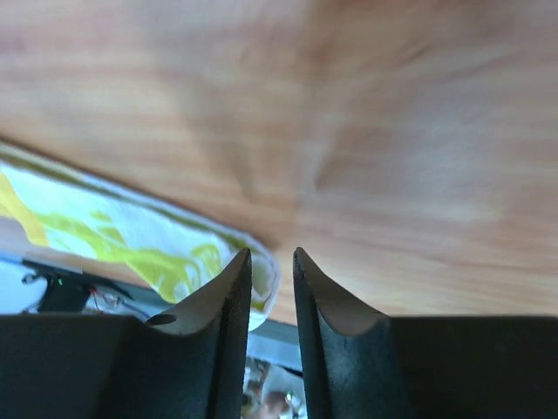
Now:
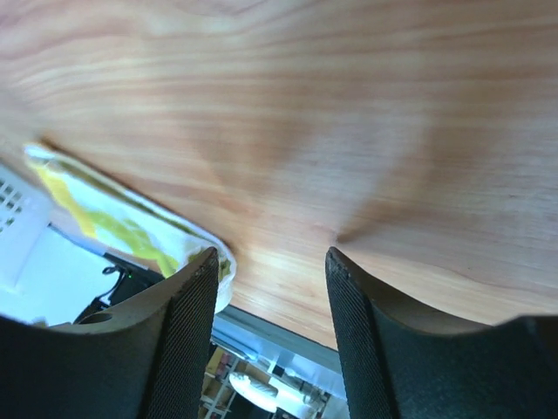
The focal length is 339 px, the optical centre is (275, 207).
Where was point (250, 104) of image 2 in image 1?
[290, 145]
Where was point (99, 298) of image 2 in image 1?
[28, 310]
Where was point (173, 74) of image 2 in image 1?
[217, 117]
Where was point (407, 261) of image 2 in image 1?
[390, 252]
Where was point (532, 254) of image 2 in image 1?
[485, 243]
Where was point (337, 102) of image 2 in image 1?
[372, 150]
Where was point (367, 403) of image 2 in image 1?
on the gripper
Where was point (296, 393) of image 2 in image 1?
hidden
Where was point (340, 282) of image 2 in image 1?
on the gripper
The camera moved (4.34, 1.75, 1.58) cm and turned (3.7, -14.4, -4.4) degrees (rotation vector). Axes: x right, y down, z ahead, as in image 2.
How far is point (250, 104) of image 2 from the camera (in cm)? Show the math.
Same point in image 1: (290, 145)
Lens distortion: small
Corrected for the turn = (290, 145) rotated by (-3.7, 14.4, 4.4) degrees = (382, 170)
Shift in x = 382 - 250 = 132 px
Pixels from centre = 382 - 275 = 107 px
Depth = (focal length × move right - pixels from centre × move ahead) / shift = (339 × 4.34 - 107 × 1.58) / 132 = (1471.26 - 169.06) / 132 = 1302.2 / 132 = 9.9 cm
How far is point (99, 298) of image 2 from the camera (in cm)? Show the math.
Same point in image 1: (28, 310)
Lens distortion: small
Corrected for the turn = (28, 310) rotated by (-3.7, 14.4, 4.4) degrees = (130, 305)
Shift in x = 130 - 99 = 31 px
Pixels from centre = 130 - 275 = -145 px
Depth = (focal length × move right - pixels from centre × move ahead) / shift = (339 × 4.34 - (-145) × 1.58) / 31 = (1471.26 - (-229.1)) / 31 = 1700.36 / 31 = 54.9 cm
